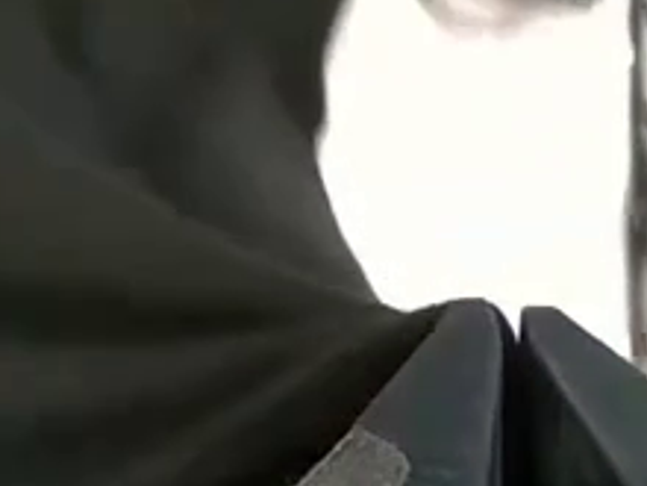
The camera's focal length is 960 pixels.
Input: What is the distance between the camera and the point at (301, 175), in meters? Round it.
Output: 0.49 m
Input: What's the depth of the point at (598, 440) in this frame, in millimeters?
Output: 71 mm
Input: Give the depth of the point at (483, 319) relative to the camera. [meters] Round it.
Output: 0.10 m
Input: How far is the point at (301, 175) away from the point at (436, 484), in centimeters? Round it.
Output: 43 cm
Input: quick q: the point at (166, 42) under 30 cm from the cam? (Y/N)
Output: N
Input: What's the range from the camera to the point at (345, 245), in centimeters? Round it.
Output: 49 cm
